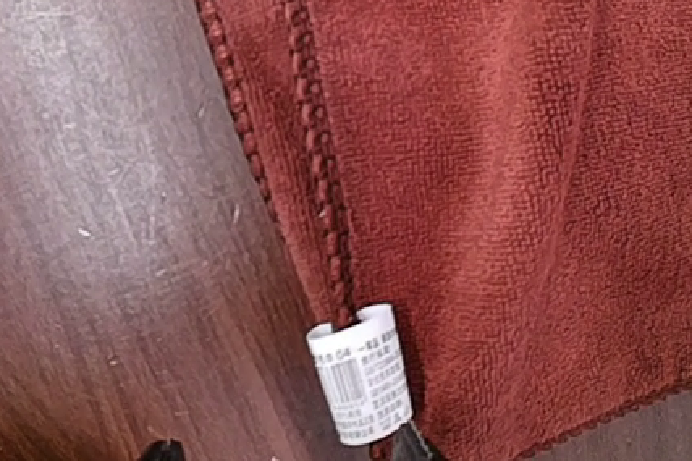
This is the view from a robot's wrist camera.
<question>How wide must the gripper open to fit around the small white tag? Measure in millimeters. Use a full sentence.</question>
<answer>To grasp the small white tag, the gripper must open about 17 mm.</answer>
<question>Taking depth into account, what's the distance between the small white tag seen at (361, 371) and the rust-red towel seen at (487, 2)? Measure in millimeters. Use a full sentence.</question>
<answer>The 3D distance between the small white tag seen at (361, 371) and the rust-red towel seen at (487, 2) comes to 82 mm.</answer>
